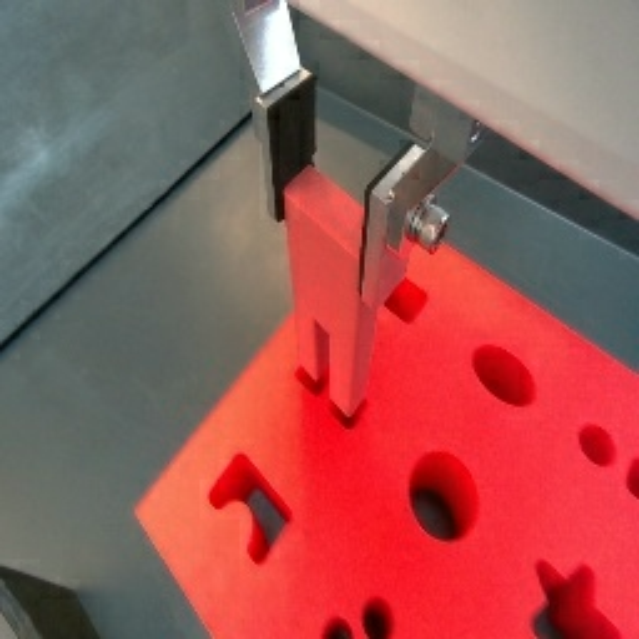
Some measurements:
Out of the spot at [567, 213] and the spot at [188, 73], which one is the farther away? Answer in JSON.

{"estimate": "spot at [188, 73]"}

Out of the spot at [58, 131] and the spot at [542, 323], which is closer in? Answer in JSON.

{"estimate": "spot at [542, 323]"}

How far is the spot at [632, 388] from where the picture was taken? Use cm. Answer in JSON.

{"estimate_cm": 21.8}

Which has the larger depth value, the spot at [101, 208] or the spot at [330, 478]? Answer in JSON.

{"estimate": "spot at [101, 208]"}

How far off is the spot at [567, 213] from the spot at [188, 73]? Use cm. Answer in JSON.

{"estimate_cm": 37.9}

Roughly how far is the spot at [330, 478] from the spot at [58, 131] in the actual scene? Use cm. Answer in JSON.

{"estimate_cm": 33.0}

How far from the spot at [101, 208] is the spot at [632, 388]? Use cm. Answer in JSON.

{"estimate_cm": 41.3}

